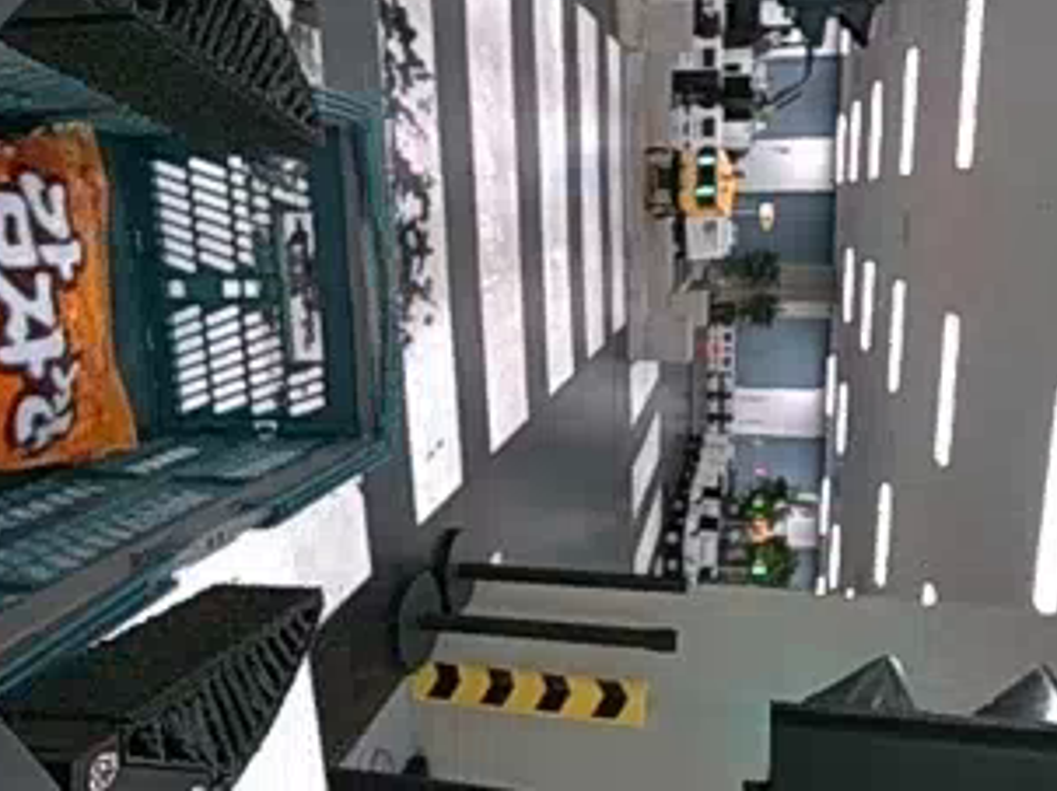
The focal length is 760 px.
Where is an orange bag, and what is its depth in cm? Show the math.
Location: (50, 407)
Opposite edges: (20, 143), (56, 459)
Size in the image = √((56 − 20)² + (459 − 143)²) = 318 px
True size ≈ 14.2 cm
Distance = focal length × true size / size in the image = 760 × 14.2 / 318 = 33.9 cm
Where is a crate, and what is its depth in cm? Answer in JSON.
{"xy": [257, 337], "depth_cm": 46.4}
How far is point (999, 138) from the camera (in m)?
5.049
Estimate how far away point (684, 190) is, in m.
6.780
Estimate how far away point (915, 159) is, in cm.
760.0
